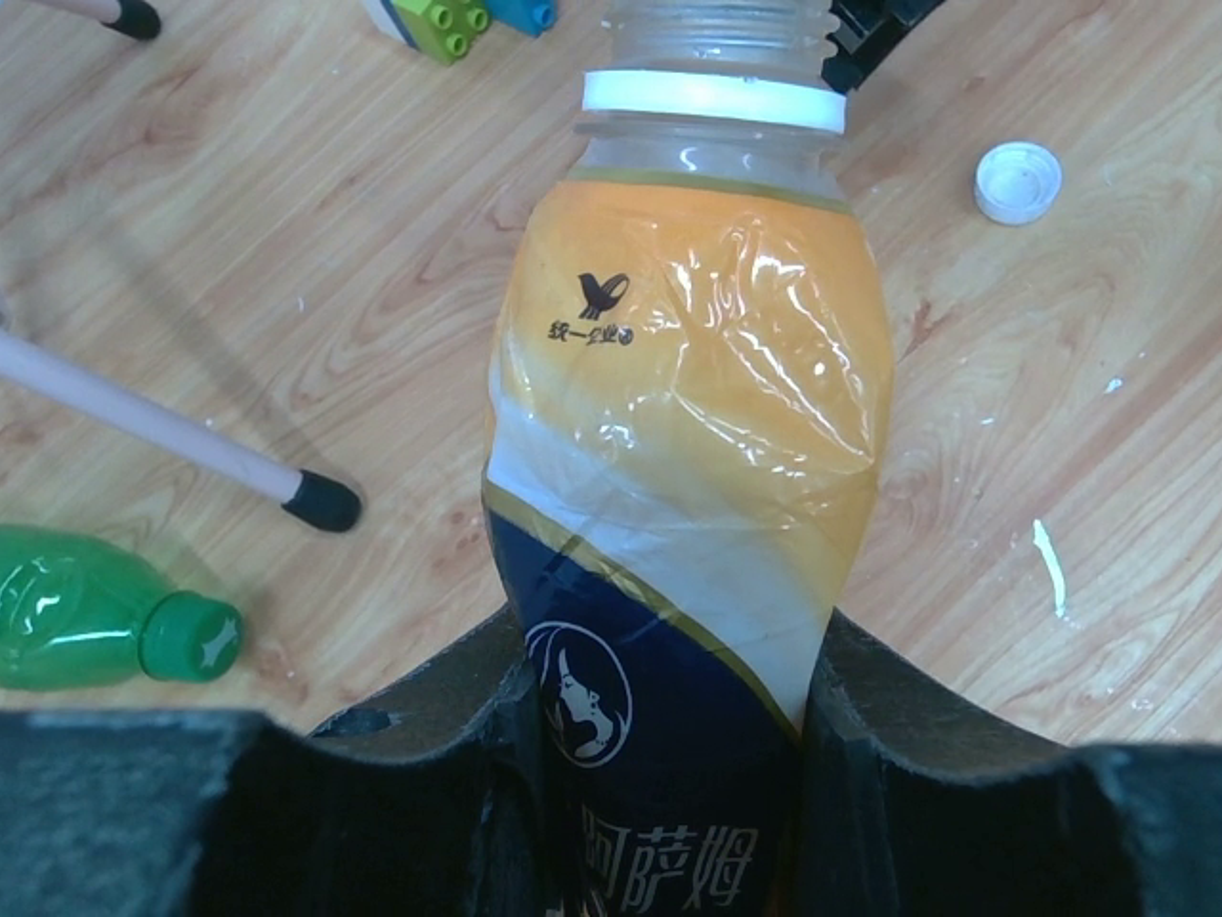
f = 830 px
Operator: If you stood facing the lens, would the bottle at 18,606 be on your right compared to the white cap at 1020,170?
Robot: Yes.
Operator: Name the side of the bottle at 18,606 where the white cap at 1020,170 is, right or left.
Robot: Right.
